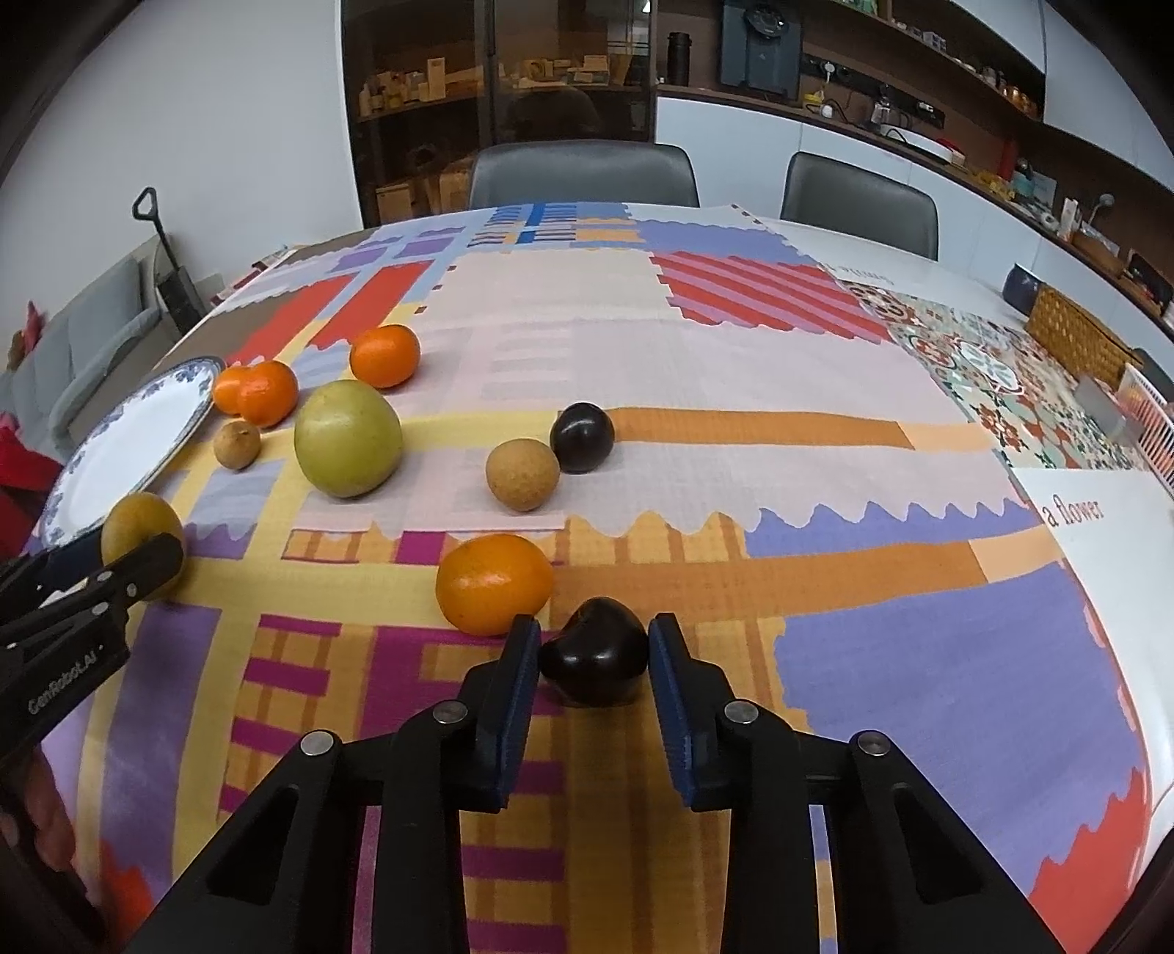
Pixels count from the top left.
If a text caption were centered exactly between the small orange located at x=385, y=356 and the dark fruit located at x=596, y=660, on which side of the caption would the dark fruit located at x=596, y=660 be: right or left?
right
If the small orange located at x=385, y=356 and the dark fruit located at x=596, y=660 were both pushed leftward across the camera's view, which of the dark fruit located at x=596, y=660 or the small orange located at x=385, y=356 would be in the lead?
the small orange
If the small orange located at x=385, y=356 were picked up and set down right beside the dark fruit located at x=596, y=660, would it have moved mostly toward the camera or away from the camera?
toward the camera
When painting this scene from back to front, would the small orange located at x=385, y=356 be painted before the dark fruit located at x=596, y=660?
yes
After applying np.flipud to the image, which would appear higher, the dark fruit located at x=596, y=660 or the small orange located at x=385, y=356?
the dark fruit
